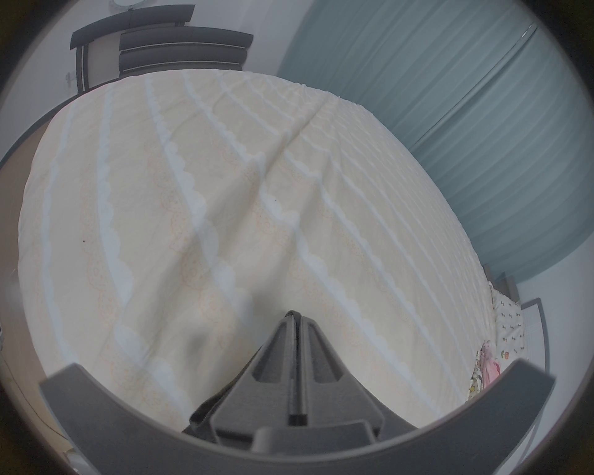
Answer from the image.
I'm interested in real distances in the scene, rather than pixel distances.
1. Calculate the distance from the spot at pixel column 253, row 258 to the spot at pixel column 413, row 128.
1.489 m
2. Looking at this photo, what's the depth of the spot at pixel column 253, row 258?
0.127 m
3. Is the spot at pixel column 253, row 104 nearer the camera than the spot at pixel column 406, row 289, or is it the reverse?
the spot at pixel column 406, row 289
4. How far off is the spot at pixel column 413, row 128 from whoever took this picture?
0.911 m
5. Kindly provide the distance between the spot at pixel column 312, row 148 and the spot at pixel column 308, row 157.
0.034 m
6. Does the camera see the spot at pixel column 308, row 157 at a greater distance than the spot at pixel column 269, row 279? True or false?
true
7. Depth reading at the spot at pixel column 312, row 148?
0.245 m
